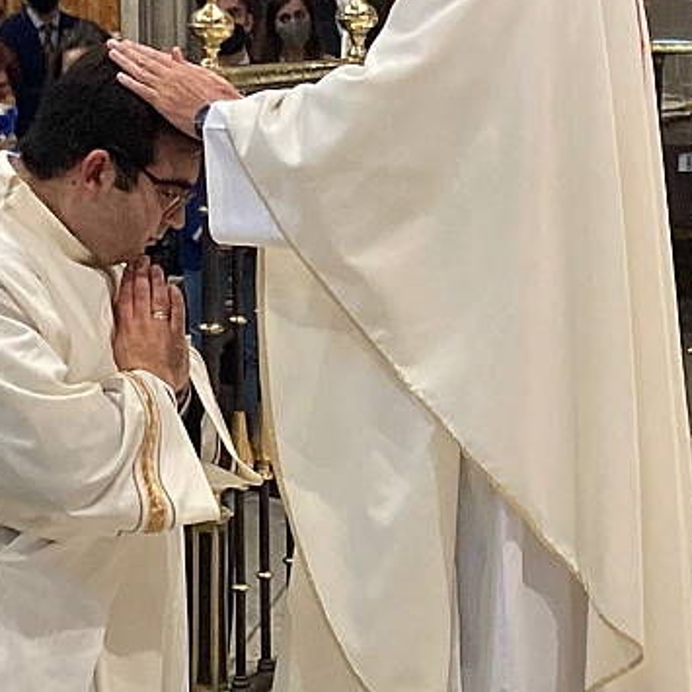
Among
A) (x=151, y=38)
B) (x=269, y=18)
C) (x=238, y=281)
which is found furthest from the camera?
(x=151, y=38)

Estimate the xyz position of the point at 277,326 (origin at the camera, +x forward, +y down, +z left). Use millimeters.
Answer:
(2994, -29, 101)

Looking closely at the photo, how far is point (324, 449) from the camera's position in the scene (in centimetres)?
294

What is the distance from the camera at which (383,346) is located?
9.33 feet

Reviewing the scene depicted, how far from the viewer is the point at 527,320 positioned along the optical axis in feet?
9.21

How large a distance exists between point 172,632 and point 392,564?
1.41ft

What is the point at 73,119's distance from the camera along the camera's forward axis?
2835 millimetres

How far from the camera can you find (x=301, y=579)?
3.06 metres

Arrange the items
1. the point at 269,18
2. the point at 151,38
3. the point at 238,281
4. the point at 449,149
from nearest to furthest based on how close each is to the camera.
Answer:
1. the point at 449,149
2. the point at 238,281
3. the point at 269,18
4. the point at 151,38

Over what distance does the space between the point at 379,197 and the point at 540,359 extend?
318 millimetres

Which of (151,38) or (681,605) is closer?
(681,605)

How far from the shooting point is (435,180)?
2.82 metres

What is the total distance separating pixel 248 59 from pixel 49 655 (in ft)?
19.7

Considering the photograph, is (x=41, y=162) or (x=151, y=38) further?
(x=151, y=38)

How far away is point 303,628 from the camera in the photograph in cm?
308

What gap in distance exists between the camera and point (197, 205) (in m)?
5.05

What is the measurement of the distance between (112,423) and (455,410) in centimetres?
47

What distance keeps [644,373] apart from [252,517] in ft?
12.0

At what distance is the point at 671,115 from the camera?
12.1 meters

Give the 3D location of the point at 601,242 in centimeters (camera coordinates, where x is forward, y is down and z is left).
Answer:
(283, -14, -36)

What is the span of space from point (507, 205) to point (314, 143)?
0.29m

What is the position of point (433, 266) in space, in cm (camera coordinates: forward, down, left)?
(283, -11, -12)
